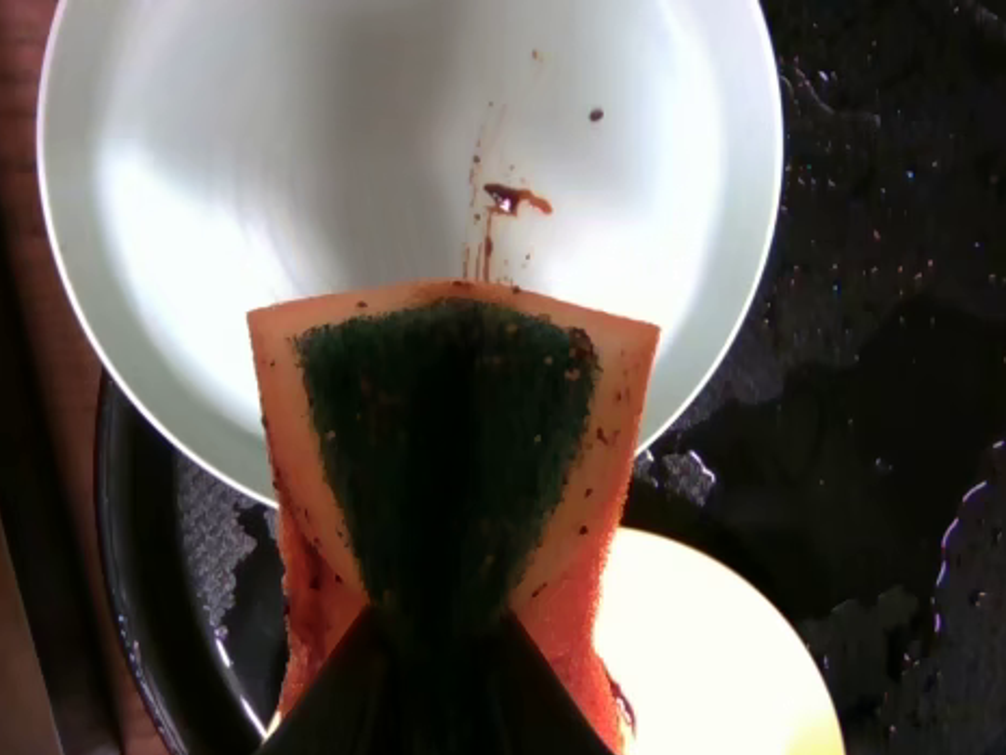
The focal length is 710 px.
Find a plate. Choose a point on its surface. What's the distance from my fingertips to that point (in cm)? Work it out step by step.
Where the fingertips would meet: pixel (428, 638), depth ≈ 9.5 cm
Plate: pixel (284, 139), depth ≈ 18.3 cm
Ahead = object depth − fingertip depth = 18.3 − 9.5 = 8.8 cm
Right of the fingertips ≈ -3.9 cm
Down from the fingertips ≈ -9.9 cm
Distance = √(ahead² + right² + down²) = √(8.8² + (-3.9)² + (-9.9)²) = 13.8 cm
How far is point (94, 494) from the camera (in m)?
0.203
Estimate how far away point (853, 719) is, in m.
0.242
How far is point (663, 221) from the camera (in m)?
0.200
